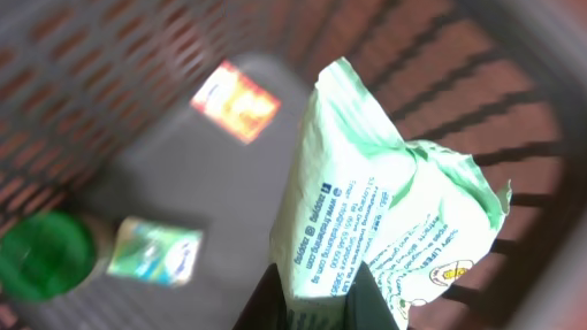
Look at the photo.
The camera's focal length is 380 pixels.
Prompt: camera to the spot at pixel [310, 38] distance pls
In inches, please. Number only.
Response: 13.9

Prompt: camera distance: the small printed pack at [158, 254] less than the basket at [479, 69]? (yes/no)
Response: No

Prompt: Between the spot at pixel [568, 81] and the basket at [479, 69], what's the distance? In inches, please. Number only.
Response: 2.1

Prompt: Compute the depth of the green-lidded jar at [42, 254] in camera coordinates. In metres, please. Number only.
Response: 0.295

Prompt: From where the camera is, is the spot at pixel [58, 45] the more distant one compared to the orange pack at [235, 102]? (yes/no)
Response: No

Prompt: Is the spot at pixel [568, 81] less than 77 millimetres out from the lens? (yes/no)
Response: No

